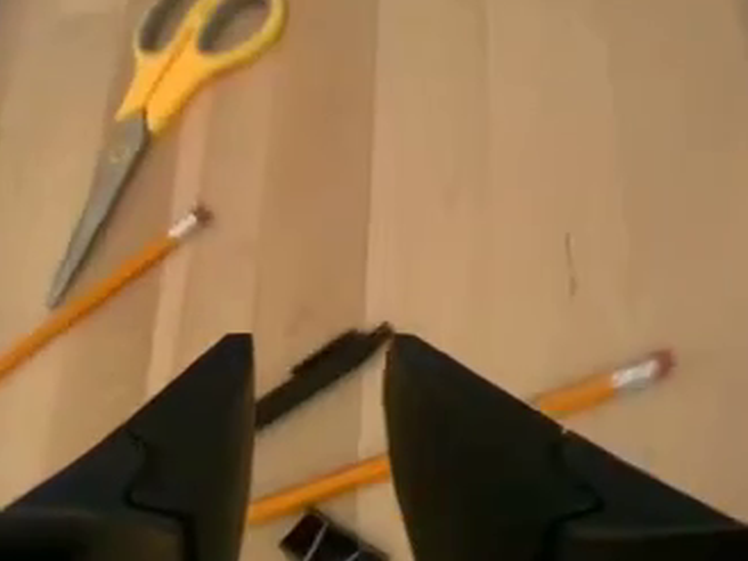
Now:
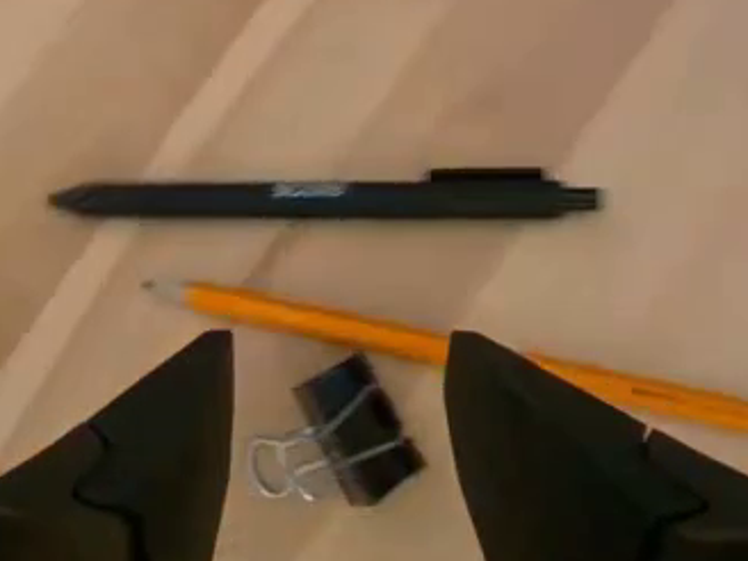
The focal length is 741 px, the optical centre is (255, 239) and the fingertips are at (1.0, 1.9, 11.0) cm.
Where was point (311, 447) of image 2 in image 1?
out of view
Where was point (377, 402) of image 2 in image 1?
[333, 533]
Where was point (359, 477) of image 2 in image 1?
out of view
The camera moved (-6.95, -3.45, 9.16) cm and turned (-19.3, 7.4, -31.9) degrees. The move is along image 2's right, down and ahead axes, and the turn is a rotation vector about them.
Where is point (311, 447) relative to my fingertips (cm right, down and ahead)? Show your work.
Match in image 1: out of view, so can't triangulate
Estimated depth ~ 18.8 cm
Right of the camera = (x - centre x) * depth / focal length = (311 - 255) * 18.8 / 741 = 1.4 cm
Down from the camera = (y - centre y) * depth / focal length = (447 - 239) * 18.8 / 741 = 5.3 cm
Offset = (right, down, depth) - fingertips = (1.4, 5.3, 18.8) - (1.0, 1.9, 11.0) = (0.4, 3.4, 7.8) cm
Between the fingers? no
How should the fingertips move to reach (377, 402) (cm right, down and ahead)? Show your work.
Match in image 1: (333, 533)
Lens distortion: small
Without the rotation = (333, 533) rotated by (19.3, -7.4, 31.9) degrees = (148, 253)
Disparity in x = 148 - 377 = -229 px
Pixels from centre = 148 - 255 = -107 px
Depth = (focal length * move right - pixels from centre * move ahead) / disparity = (741 * (-6.95) - (-107) * 9.16) / (-229) = (-5149.95 - (-980.12)) / (-229) = -4169.83 / (-229) = 18.2 cm
Right of the camera = (x - centre x) * depth / focal length = (377 - 255) * 18.2 / 741 = 3.0 cm
Down from the camera = (y - centre y) * depth / focal length = (402 - 239) * 18.2 / 741 = 4.0 cm
Offset = (right, down, depth) - fingertips = (3.0, 4.0, 18.2) - (1.0, 1.9, 11.0) = (2.0, 2.1, 7.2) cm
Between the fingers? no
